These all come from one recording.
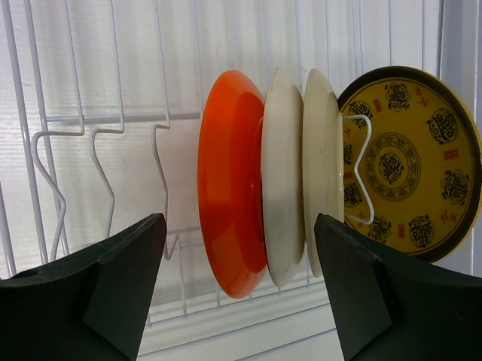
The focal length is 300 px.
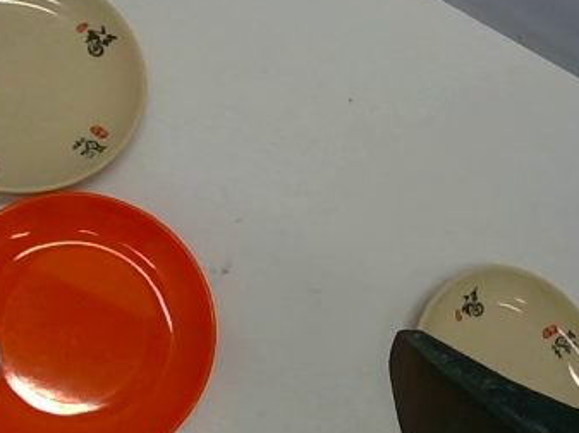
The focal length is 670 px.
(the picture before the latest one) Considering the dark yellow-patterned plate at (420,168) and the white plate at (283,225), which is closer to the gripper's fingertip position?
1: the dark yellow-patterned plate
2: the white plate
2: the white plate
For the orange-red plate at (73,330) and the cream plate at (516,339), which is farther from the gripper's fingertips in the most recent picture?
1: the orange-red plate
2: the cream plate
2: the cream plate
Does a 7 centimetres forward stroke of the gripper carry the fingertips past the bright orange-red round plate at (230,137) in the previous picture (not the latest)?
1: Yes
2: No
1: Yes
